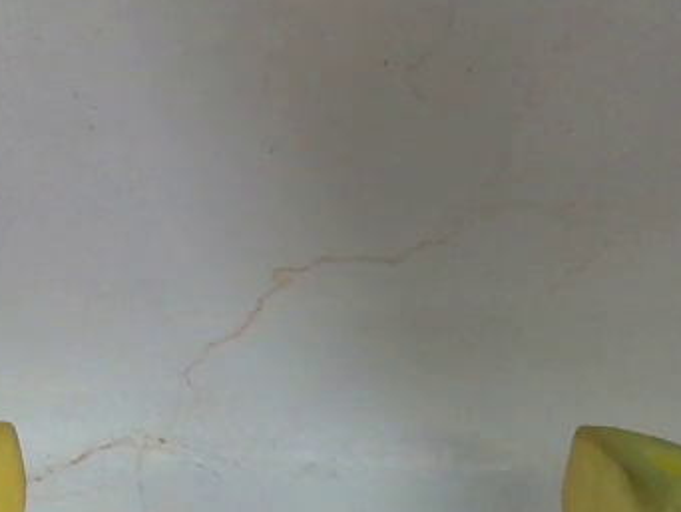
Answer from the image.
measured depth of pixel (415, 126) = 5.4 in
pixel (421, 335) depth = 5.8 in
depth of pixel (407, 325) = 5.8 in
pixel (425, 375) depth estimate = 5.9 in
